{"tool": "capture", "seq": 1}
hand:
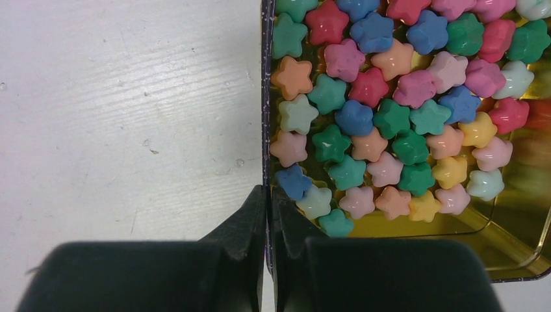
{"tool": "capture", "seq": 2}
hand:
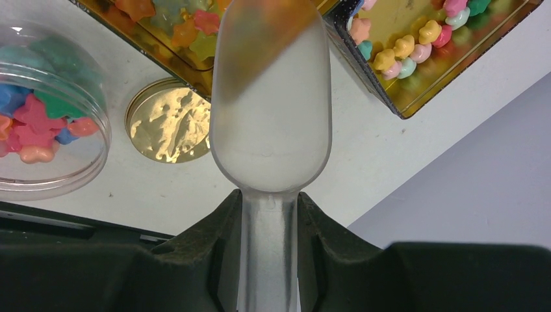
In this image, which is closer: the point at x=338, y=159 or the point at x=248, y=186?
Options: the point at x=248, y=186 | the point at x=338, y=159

the point at x=248, y=186

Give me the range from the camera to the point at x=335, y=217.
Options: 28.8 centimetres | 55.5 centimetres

55.5 centimetres

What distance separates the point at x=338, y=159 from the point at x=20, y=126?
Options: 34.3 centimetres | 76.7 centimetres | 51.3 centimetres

34.3 centimetres

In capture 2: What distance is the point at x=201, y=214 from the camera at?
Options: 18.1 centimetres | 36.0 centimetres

36.0 centimetres

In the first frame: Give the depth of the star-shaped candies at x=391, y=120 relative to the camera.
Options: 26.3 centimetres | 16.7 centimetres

16.7 centimetres

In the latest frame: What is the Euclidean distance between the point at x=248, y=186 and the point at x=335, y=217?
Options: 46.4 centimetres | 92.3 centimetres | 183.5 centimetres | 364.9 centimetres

46.4 centimetres

